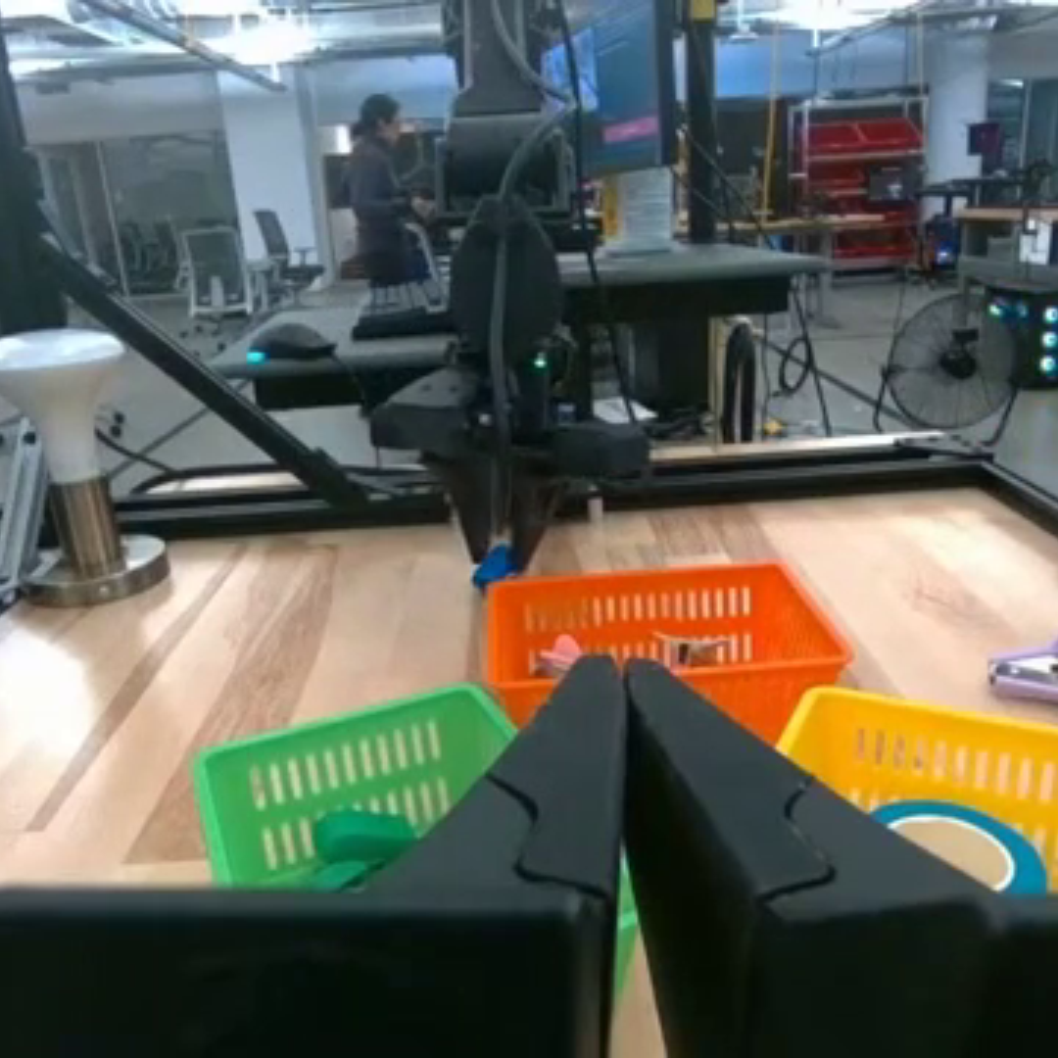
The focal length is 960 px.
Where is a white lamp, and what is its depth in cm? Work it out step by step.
Position in the image: (42, 368)
Endpoints: (43, 334), (100, 602)
Size in the image = sqrt((100 - 43)^2 + (602 - 334)^2) = 274 px
True size ≈ 18.0 cm
Distance = focal length * true size / size in the image = 960 * 18.0 / 274 = 63.1 cm
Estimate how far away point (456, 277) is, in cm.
49.5
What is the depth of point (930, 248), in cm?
411.5
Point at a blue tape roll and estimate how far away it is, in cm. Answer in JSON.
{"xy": [1003, 836], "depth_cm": 32.1}
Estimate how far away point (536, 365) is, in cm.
52.7
